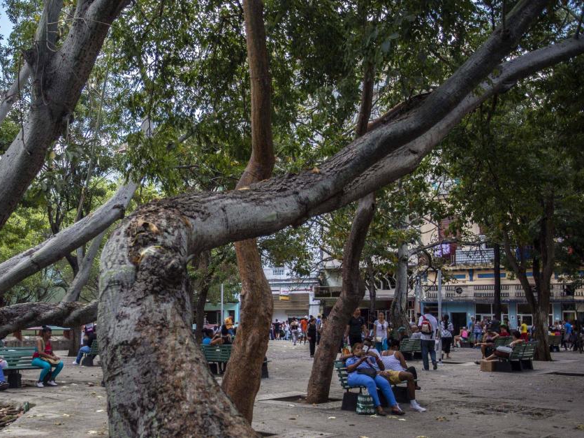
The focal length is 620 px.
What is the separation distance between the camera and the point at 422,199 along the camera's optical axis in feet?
43.5

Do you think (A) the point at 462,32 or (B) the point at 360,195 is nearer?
(B) the point at 360,195

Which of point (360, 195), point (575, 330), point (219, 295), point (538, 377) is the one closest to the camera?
point (360, 195)

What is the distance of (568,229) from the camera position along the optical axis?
83.4 feet

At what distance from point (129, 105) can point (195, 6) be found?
2112 millimetres

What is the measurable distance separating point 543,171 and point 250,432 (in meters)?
14.8

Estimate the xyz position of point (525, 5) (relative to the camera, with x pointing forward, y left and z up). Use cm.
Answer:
(625, -233, 213)

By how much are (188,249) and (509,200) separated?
8984 mm

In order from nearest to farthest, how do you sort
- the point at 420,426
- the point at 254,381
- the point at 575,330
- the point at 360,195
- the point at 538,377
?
the point at 360,195
the point at 254,381
the point at 420,426
the point at 538,377
the point at 575,330

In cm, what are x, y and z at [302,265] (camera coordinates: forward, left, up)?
(2202, -36, -166)

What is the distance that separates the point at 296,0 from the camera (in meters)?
8.93

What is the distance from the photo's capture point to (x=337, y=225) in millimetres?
14472

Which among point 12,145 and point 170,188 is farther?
point 170,188

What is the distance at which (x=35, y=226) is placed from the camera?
995 inches

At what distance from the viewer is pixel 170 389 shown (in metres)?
2.57

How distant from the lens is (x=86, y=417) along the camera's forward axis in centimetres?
917

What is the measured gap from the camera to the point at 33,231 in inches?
1155

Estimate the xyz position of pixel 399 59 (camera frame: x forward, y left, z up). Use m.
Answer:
(8.28, -1.42, 2.13)

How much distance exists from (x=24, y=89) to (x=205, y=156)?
3.98 metres

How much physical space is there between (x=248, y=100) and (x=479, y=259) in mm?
33524

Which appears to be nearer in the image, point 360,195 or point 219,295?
point 360,195

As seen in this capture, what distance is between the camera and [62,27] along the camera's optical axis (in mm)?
8704

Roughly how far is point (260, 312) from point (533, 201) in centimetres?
765
